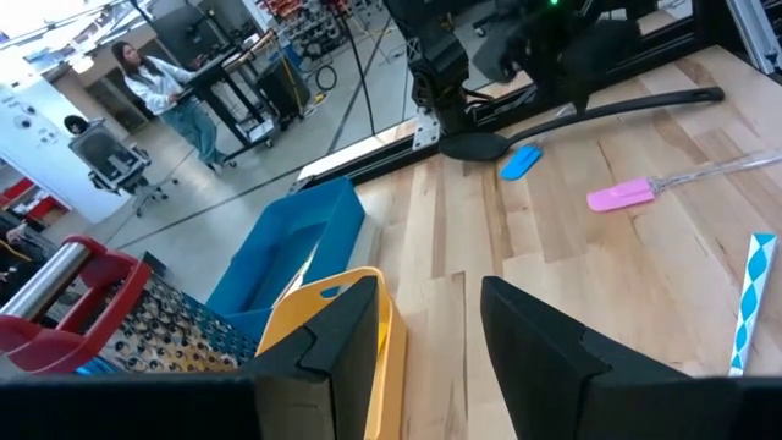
From the camera's view, which side of the utensil at (761, 254) should I push, left or right, to slide it away from the pink spatula at (637, 191)?
Left
From the camera's view, which way would the utensil at (761, 254) have to be slid to move it toward the gripper, right or left?
Left
